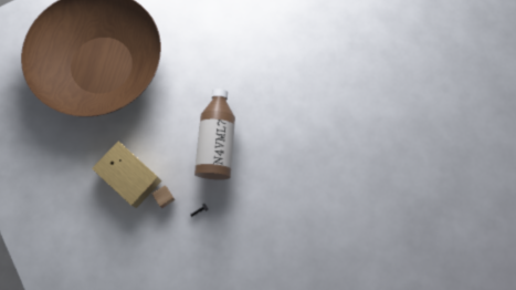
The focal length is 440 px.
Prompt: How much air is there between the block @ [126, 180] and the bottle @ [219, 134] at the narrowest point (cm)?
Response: 6.2

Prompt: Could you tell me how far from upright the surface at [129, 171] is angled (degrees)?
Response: 90

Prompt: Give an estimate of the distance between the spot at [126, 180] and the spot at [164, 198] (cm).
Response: 7.2

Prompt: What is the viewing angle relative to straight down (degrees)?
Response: 15

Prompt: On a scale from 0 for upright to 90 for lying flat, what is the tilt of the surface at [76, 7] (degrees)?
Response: 41

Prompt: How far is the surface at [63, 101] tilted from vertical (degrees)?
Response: 49

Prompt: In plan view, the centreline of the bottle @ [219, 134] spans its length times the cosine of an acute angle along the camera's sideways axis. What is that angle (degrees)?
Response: 87

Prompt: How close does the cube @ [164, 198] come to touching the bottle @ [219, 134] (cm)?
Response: 5.2

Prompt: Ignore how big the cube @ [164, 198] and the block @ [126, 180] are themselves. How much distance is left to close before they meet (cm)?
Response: 0.9

